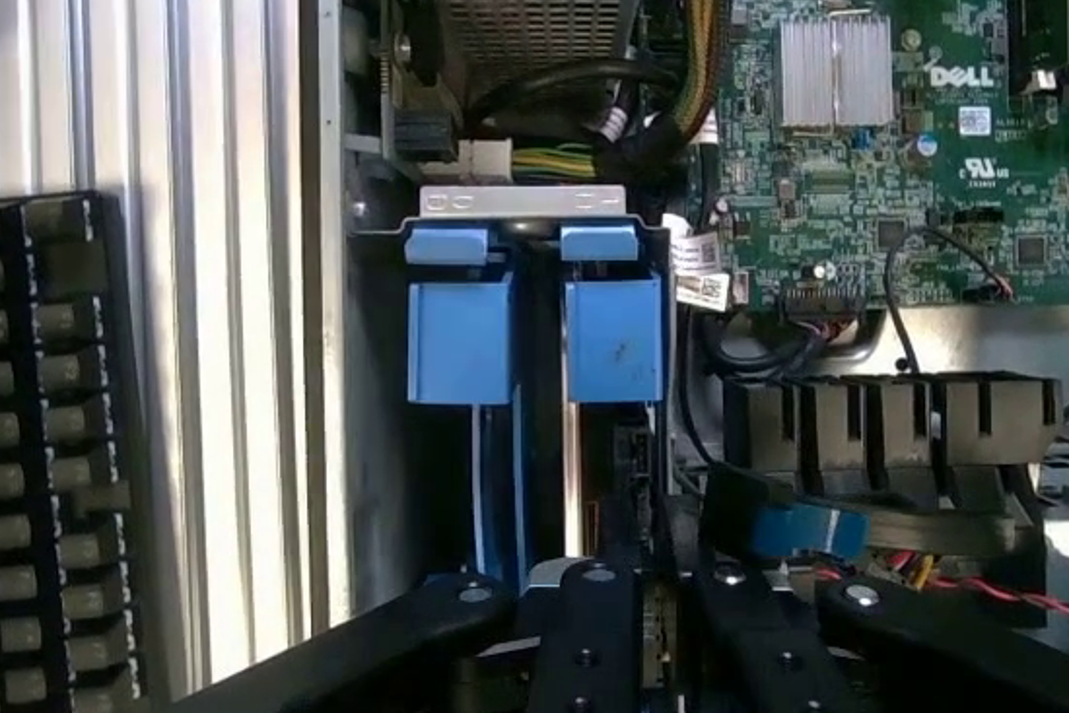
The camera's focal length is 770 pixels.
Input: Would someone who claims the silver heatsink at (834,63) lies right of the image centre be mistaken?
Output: No.
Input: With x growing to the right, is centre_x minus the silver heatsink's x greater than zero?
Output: No.
